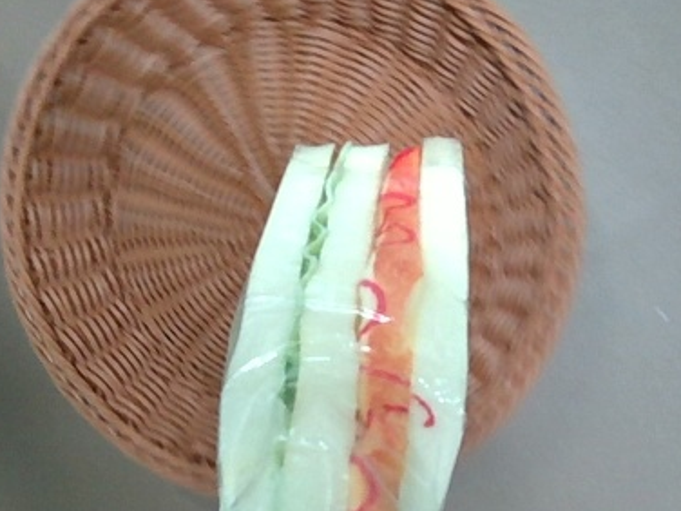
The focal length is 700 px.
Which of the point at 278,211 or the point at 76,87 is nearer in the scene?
the point at 278,211

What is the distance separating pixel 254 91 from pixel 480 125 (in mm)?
123

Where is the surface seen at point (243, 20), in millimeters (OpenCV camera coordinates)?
(-50, -123, 387)

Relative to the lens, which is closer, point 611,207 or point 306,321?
point 306,321

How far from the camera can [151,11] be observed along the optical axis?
369 millimetres

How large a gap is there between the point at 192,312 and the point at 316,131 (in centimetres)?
12.3

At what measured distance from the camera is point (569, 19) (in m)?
0.38

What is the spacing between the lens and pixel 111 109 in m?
0.39

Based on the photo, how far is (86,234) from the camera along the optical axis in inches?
15.78

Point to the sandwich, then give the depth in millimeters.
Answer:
(345, 421), 135 millimeters

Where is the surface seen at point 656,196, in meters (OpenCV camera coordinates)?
(0.175, -0.033, 0.382)

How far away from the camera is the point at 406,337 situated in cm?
14.9

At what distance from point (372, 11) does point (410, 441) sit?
0.28 meters

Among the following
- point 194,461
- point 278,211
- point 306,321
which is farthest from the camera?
point 194,461

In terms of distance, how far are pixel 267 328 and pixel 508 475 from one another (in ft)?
0.98

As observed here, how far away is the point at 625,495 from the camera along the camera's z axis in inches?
15.57

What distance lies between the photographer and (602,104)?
382 mm

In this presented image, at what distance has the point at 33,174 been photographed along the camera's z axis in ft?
1.23

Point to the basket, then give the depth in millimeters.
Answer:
(145, 202), 406 millimeters
